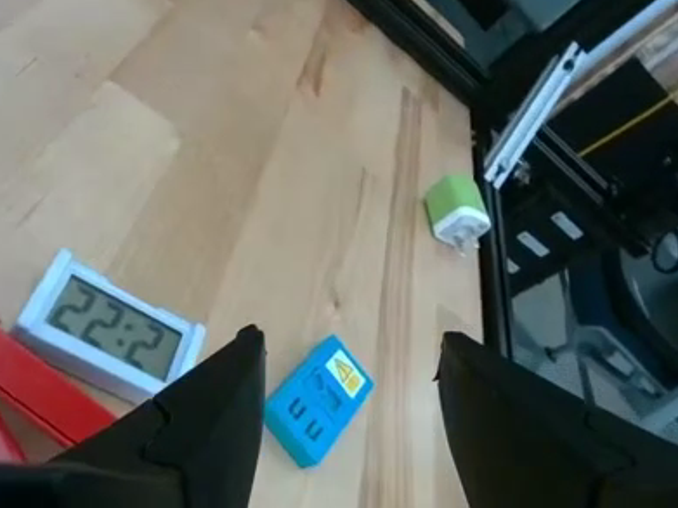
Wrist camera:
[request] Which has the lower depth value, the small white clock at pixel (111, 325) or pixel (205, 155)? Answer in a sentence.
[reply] Comparing how far the small white clock at pixel (111, 325) and pixel (205, 155) are from the camera, the nearer is the small white clock at pixel (111, 325).
